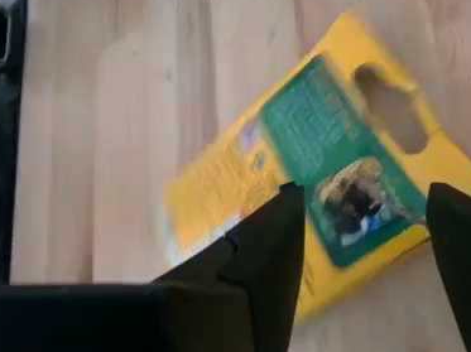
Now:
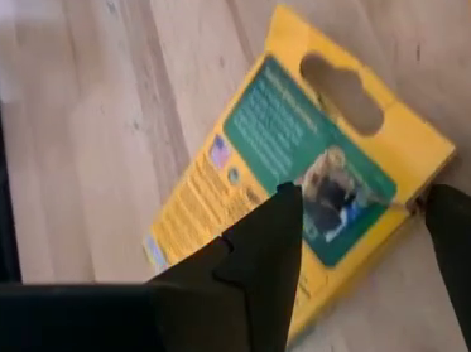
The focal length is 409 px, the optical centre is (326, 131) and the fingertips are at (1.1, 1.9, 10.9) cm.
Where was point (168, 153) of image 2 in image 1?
[197, 113]
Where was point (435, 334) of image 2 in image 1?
[434, 342]
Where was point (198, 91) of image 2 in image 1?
[242, 56]
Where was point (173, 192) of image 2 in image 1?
[193, 163]
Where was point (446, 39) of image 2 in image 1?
out of view
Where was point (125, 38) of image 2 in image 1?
out of view
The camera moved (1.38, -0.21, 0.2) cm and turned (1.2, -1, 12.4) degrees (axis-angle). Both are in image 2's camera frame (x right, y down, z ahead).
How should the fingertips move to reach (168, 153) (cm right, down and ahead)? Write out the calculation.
Match in image 1: (197, 113)
Lens distortion: small
Corrected for the turn = (197, 113) rotated by (-1.2, 1, -12.4) degrees = (205, 149)
Disparity in x = 205 - 168 = 37 px
Pixels from centre = 205 - 326 = -121 px
Depth = (focal length * move right - pixels from centre * move ahead) / disparity = (409 * 1.38 - (-121) * 0.2) / 37 = (564.42 - (-24.2)) / 37 = 588.62 / 37 = 15.9 cm
Right of the camera = (x - centre x) * depth / focal length = (168 - 326) * 15.9 / 409 = -6.1 cm
Down from the camera = (y - centre y) * depth / focal length = (153 - 131) * 15.9 / 409 = 0.9 cm
Offset = (right, down, depth) - fingertips = (-6.1, 0.9, 15.9) - (1.1, 1.9, 10.9) = (-7.2, -1.0, 5.0) cm
If I closed now, would that point be between the fingertips? no
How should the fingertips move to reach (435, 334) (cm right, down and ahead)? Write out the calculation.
Match in image 1: (434, 342)
Lens distortion: small
Corrected for the turn = (434, 342) rotated by (-1.2, 1, -12.4) degrees = (487, 325)
Disparity in x = 487 - 435 = 52 px
Pixels from centre = 487 - 326 = 161 px
Depth = (focal length * move right - pixels from centre * move ahead) / disparity = (409 * 1.38 - 161 * 0.2) / 52 = (564.42 - 32.2) / 52 = 532.22 / 52 = 10.2 cm
Right of the camera = (x - centre x) * depth / focal length = (435 - 326) * 10.2 / 409 = 2.7 cm
Down from the camera = (y - centre y) * depth / focal length = (334 - 131) * 10.2 / 409 = 5.1 cm
Offset = (right, down, depth) - fingertips = (2.7, 5.1, 10.2) - (1.1, 1.9, 10.9) = (1.6, 3.2, -0.7) cm
If I closed now, would that point be between the fingertips? no
